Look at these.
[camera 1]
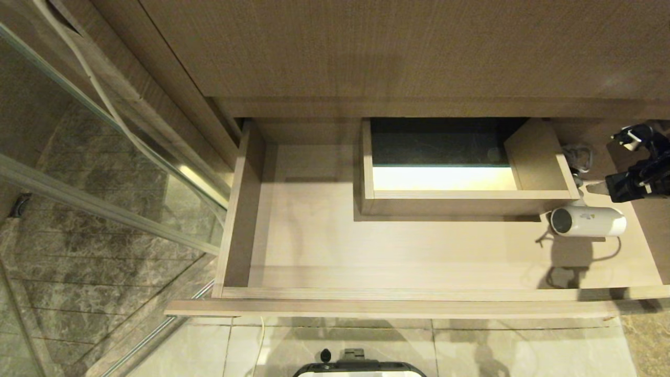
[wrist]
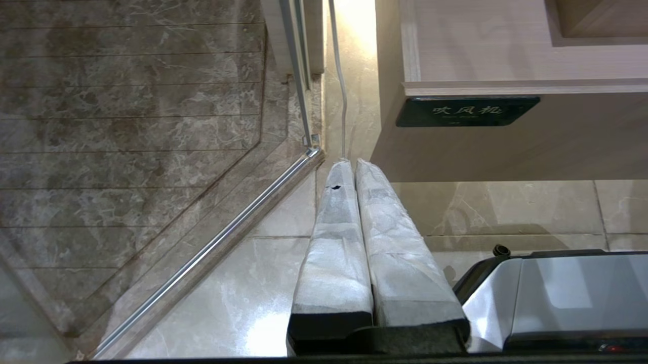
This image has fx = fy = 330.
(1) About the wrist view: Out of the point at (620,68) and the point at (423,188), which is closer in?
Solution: the point at (620,68)
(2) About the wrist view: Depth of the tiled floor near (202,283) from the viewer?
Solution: 59.9cm
